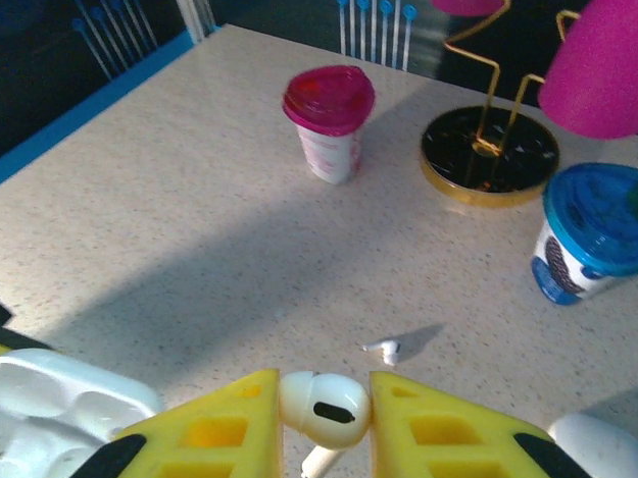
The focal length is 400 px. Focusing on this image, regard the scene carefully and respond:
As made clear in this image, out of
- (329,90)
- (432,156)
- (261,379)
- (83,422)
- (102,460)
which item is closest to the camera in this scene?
(102,460)

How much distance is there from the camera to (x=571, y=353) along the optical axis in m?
0.339

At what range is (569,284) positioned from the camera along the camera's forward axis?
0.329 m

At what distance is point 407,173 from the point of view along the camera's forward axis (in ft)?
1.579

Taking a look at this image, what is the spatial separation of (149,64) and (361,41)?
38.6 cm

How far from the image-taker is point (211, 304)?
0.406 meters

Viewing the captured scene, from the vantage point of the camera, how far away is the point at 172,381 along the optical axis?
1.192 feet

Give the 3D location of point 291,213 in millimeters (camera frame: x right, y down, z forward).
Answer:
(-32, -29, 466)

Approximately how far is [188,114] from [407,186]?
0.351 metres

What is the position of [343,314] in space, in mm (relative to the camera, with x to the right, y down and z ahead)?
(24, 73, 384)

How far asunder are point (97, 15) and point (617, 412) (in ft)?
2.747

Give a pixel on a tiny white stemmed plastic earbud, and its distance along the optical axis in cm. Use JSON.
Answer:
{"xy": [325, 405], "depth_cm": 8.0}

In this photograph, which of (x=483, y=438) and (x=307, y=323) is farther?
(x=307, y=323)

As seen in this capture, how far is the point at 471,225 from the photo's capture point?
16.85 inches

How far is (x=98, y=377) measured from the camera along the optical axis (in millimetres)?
124

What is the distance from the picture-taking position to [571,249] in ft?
0.967

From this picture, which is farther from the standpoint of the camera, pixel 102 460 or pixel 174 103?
pixel 174 103

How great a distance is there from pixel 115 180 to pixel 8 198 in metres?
0.149
